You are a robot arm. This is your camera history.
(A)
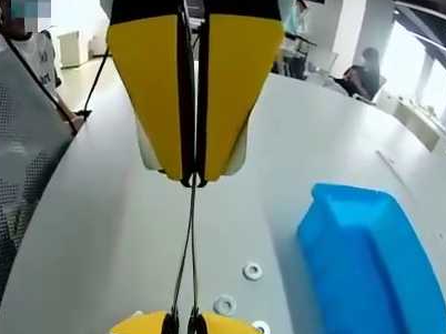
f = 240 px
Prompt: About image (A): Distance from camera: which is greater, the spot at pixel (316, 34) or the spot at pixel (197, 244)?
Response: The spot at pixel (316, 34)

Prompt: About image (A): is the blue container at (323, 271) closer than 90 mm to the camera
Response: No

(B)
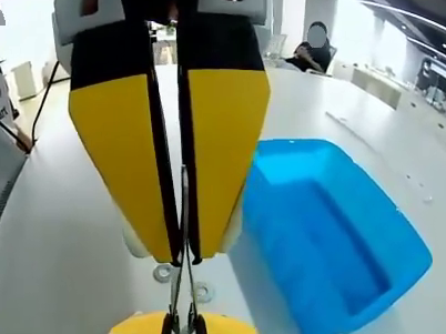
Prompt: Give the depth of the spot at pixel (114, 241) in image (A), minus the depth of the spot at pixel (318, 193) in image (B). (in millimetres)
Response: -78 mm

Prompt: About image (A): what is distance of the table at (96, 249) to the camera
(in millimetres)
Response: 155 mm

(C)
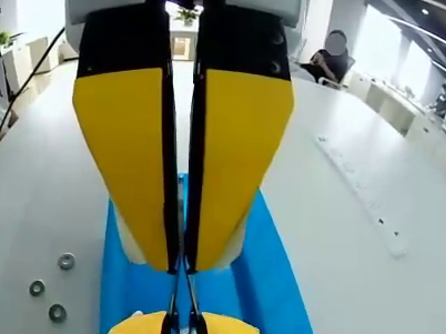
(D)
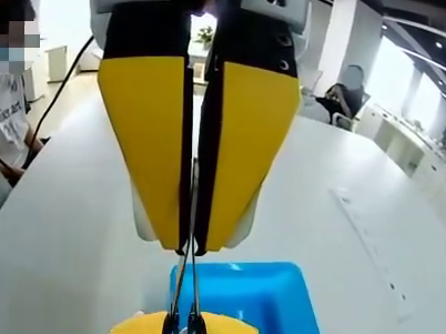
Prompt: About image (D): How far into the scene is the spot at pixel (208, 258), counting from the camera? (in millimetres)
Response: 248 mm

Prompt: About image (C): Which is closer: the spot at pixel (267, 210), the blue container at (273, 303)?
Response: The blue container at (273, 303)

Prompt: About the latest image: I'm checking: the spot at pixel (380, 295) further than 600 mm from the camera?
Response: No

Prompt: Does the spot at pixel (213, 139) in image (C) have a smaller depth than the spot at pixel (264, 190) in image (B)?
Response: Yes

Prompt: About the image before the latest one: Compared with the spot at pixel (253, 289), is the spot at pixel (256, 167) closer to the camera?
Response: Yes

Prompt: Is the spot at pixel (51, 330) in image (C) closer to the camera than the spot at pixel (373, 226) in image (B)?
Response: Yes

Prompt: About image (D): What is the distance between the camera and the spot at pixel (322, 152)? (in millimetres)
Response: 604 mm

